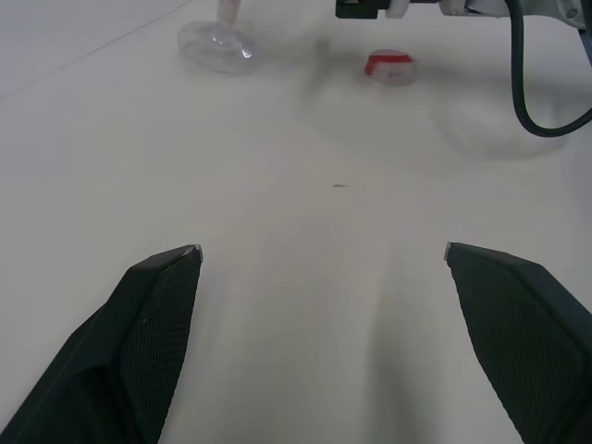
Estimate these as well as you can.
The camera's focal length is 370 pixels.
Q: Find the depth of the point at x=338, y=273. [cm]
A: 16.0 centimetres
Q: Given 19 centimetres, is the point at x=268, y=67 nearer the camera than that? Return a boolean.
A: false
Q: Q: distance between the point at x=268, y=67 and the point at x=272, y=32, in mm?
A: 63 millimetres
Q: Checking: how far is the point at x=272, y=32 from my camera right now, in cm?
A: 32.2 centimetres
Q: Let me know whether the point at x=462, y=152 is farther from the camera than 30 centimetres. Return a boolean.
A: false
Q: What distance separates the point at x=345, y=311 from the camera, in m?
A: 0.148 metres
